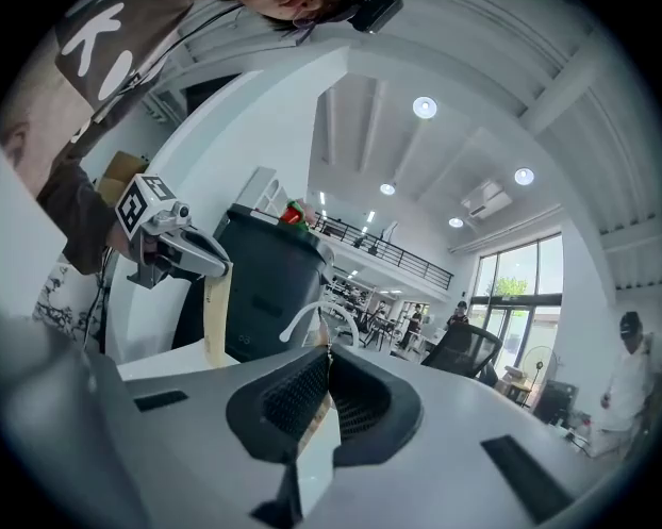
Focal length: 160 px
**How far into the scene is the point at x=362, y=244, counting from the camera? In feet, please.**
22.2

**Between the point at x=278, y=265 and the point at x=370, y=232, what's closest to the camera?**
point at x=278, y=265

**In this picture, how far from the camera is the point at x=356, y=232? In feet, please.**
22.4

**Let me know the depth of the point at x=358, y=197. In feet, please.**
21.9

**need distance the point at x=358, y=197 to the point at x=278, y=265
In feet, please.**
22.6

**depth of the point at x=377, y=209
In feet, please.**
21.7

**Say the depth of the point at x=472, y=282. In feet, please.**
16.9

